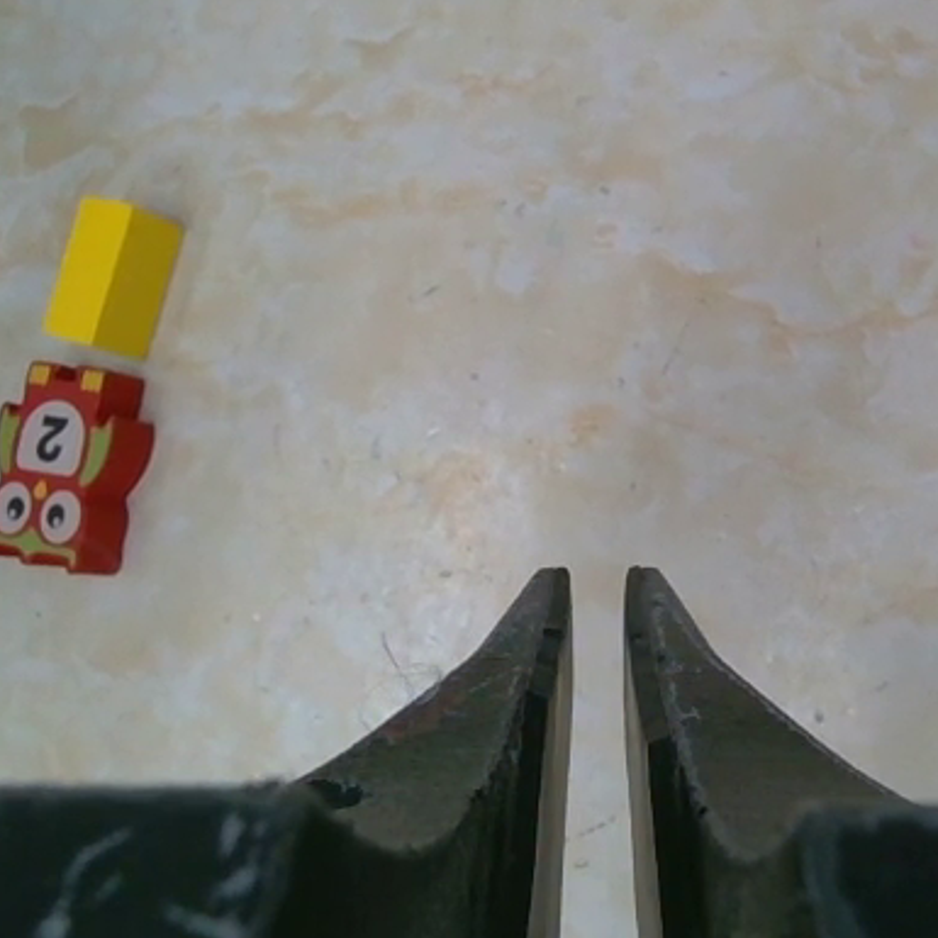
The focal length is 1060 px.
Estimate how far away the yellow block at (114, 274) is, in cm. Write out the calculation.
Real size ≈ 4.9 cm
Endpoints: (93, 346), (135, 208)
Apparent size = √((135 - 93)² + (346 - 208)²) = 144 px
Depth = focal length · real size / apparent size = 1060 · 4.9 / 144 = 36.1 cm
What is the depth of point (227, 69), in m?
0.383
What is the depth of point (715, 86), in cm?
31.6
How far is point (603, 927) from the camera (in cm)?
28.6
